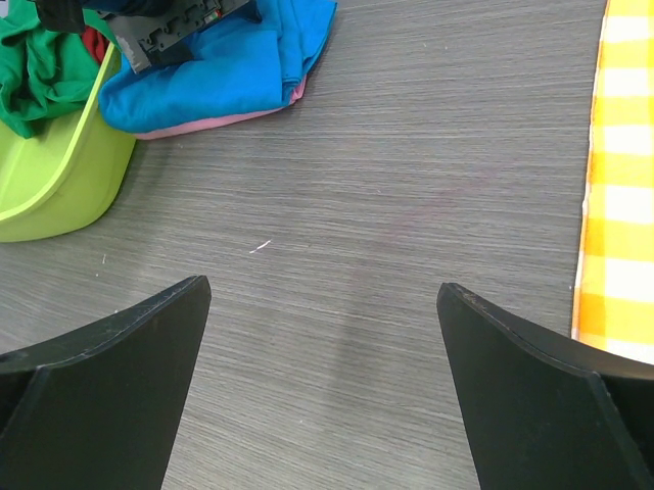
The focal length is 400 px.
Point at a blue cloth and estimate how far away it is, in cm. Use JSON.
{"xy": [248, 66], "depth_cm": 36.9}
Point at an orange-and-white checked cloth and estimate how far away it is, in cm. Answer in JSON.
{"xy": [614, 288], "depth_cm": 23.6}
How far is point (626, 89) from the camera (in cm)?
28.2
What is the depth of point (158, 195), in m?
0.421
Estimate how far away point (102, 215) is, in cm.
44.1
